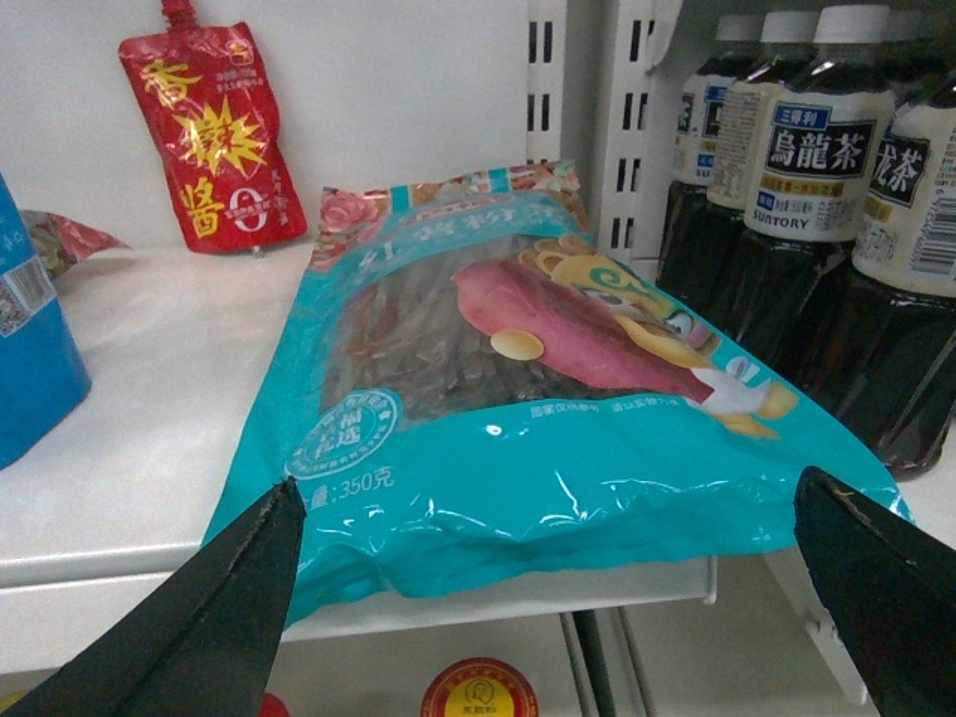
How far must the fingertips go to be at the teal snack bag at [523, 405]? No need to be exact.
98 mm
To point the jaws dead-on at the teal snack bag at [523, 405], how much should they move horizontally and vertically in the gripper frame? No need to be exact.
right by 2 mm and down by 39 mm
